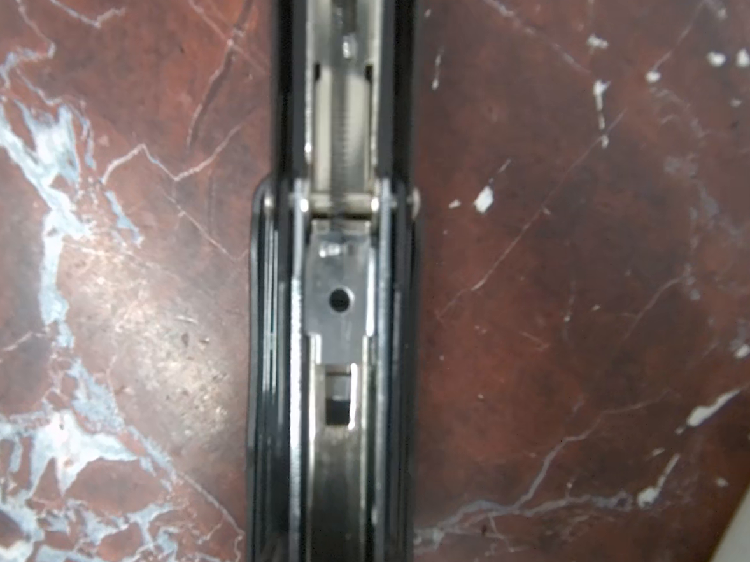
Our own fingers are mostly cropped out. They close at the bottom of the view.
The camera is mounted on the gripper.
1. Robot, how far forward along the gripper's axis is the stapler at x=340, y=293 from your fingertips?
0.5 cm.
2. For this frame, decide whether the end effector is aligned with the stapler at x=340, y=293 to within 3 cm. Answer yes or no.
No.
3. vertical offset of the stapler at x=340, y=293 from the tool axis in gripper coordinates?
5.6 cm up.
